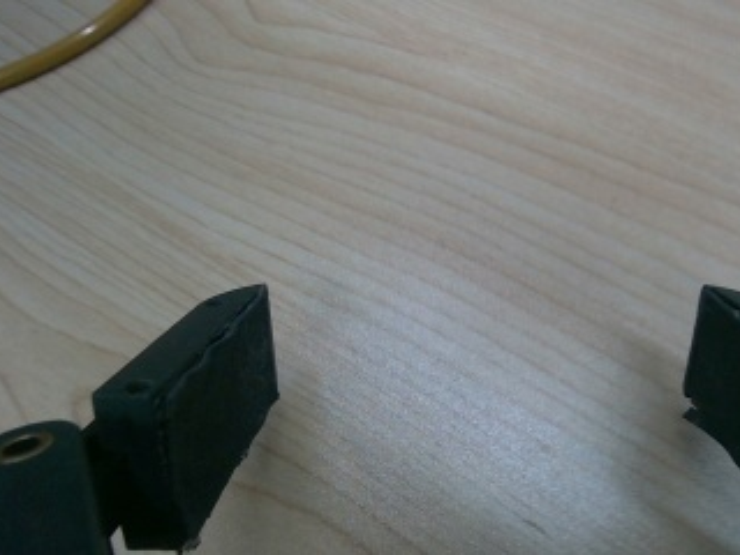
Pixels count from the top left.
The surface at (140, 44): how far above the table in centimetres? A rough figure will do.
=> 0 cm
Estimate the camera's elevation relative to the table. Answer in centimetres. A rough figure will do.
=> 11 cm
